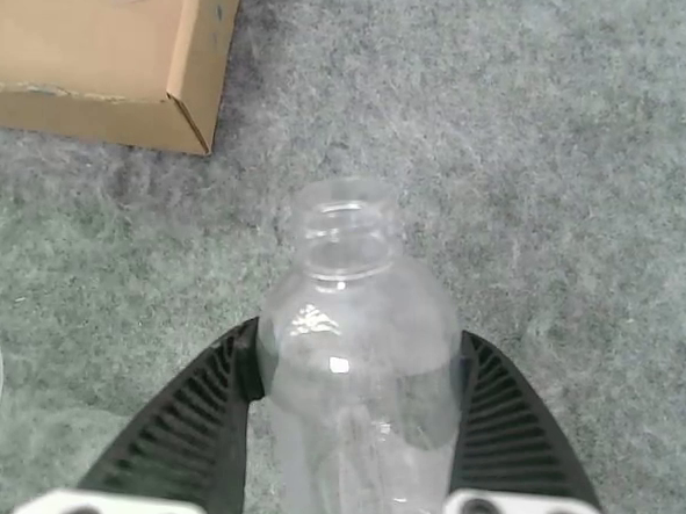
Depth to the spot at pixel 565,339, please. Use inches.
~7.9 in.
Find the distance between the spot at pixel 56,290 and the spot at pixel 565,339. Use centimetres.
~19.8 cm.
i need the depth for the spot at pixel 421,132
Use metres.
~0.214 m.
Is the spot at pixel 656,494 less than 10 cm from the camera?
No.
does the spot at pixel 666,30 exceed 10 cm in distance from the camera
Yes.
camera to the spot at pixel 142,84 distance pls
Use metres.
~0.226 m.
